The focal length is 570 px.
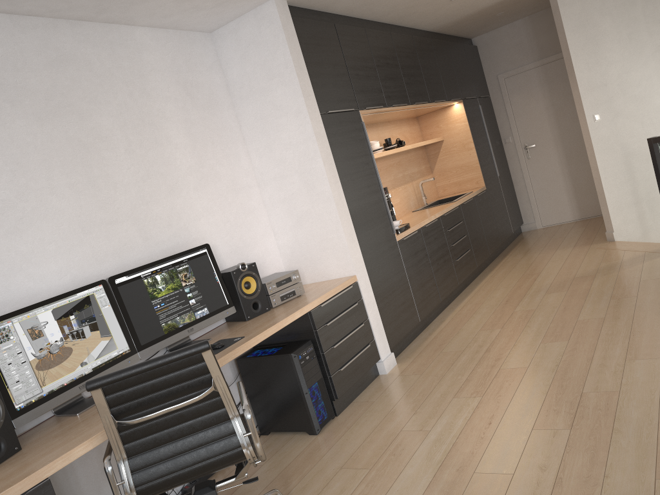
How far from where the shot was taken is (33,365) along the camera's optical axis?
2501 mm

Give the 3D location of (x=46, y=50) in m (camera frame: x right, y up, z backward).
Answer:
(-1.50, 1.04, -3.02)

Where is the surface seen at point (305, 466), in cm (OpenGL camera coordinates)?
(-13, -118, -309)

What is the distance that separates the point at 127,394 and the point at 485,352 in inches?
101

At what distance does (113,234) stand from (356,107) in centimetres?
218

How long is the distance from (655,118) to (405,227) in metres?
3.16

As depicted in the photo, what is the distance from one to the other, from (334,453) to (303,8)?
309 cm

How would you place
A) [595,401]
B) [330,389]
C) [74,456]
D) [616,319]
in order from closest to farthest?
1. [74,456]
2. [595,401]
3. [330,389]
4. [616,319]

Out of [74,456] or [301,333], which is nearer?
[74,456]

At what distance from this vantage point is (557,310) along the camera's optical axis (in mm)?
4330

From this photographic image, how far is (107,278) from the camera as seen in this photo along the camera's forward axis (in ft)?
9.83

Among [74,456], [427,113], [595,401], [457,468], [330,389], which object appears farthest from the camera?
[427,113]

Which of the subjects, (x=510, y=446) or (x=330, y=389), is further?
(x=330, y=389)

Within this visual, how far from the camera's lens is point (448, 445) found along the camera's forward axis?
2856 mm

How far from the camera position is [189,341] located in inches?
134

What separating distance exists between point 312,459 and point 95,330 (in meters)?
1.34

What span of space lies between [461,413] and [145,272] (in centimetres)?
190

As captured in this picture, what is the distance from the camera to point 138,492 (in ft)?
7.30

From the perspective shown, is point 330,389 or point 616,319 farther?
point 616,319

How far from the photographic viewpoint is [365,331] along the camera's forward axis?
3.98 metres

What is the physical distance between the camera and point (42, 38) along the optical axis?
3.02 metres

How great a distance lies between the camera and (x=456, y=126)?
6.78 meters

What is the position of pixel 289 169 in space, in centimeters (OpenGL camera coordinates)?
(-29, 56, -409)
